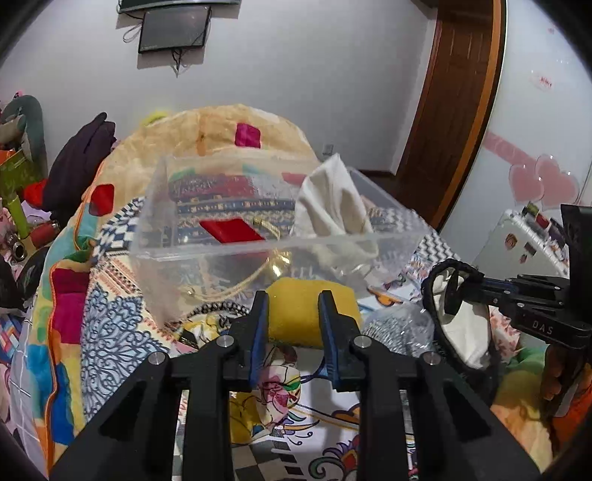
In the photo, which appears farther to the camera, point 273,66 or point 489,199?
point 273,66

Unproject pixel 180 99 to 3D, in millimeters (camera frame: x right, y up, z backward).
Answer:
(-716, 871, -1093)

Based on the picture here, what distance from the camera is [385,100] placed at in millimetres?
1671

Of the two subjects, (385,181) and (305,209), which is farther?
(385,181)

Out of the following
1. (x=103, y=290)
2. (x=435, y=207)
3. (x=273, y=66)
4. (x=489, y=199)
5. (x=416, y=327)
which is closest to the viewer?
(x=416, y=327)

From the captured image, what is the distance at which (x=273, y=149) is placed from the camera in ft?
2.303

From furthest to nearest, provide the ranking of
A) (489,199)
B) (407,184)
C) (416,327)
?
(407,184), (489,199), (416,327)

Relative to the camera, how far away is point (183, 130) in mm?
566

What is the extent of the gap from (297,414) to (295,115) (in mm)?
1719

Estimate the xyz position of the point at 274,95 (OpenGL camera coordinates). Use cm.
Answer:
(-14.7, 98.5, -133.6)

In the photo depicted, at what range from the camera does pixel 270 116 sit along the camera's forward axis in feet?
2.410

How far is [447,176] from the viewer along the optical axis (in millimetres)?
1631

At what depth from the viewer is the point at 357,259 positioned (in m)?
0.187

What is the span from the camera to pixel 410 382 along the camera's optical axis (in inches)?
2.42

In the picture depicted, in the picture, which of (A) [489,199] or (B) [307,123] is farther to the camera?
(B) [307,123]

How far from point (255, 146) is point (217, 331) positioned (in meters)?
0.643

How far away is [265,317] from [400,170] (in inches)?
96.26

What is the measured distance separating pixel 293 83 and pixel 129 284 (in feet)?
5.305

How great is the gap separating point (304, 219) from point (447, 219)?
4.340ft

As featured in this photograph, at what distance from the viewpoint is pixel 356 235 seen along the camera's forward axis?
0.554 feet

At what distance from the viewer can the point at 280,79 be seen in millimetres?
1267

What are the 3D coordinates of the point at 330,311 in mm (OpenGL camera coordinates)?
(16, -32, -100)

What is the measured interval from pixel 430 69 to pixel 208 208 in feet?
7.915
